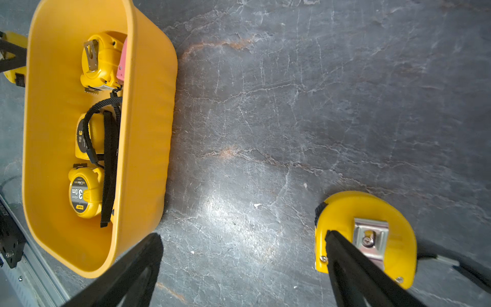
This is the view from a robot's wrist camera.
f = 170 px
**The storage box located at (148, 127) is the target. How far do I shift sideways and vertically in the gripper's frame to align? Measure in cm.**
It's 8.9 centimetres left and 3.2 centimetres up.

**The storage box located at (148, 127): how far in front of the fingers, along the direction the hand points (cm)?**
9.0 centimetres in the pointing direction.

